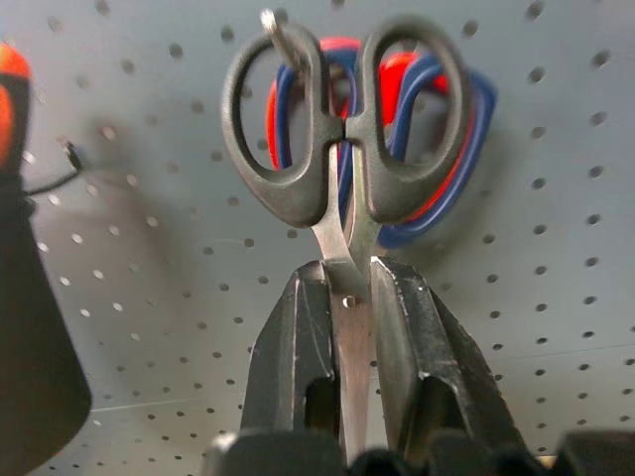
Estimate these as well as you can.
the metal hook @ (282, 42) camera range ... 3.6 inches.
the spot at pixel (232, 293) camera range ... 9.1 inches.
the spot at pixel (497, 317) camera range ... 9.1 inches.
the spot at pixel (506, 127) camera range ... 6.9 inches.
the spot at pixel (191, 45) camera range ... 6.7 inches.
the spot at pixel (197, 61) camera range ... 6.8 inches.
